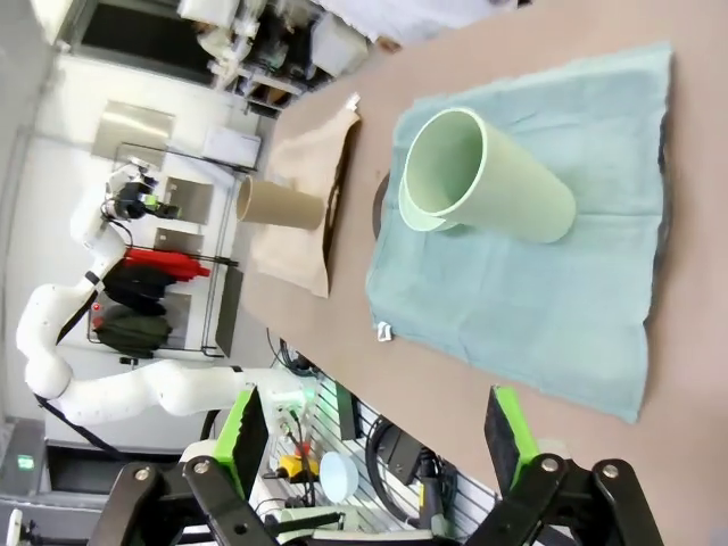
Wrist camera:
How far off is the spot at (162,444) from whoever took this picture? (Unit: metres)
3.91
How far off is the spot at (142,255) from whoever took this picture? (Unit: metres)
3.51
How far off is the spot at (97,363) from whoever took this picture? (Unit: metres)
3.53
How far off is the spot at (33,461) from whoever took this picture? (Unit: metres)
2.94
How far off is the spot at (372,56) from whoever took this picture? (Unit: metres)
2.48
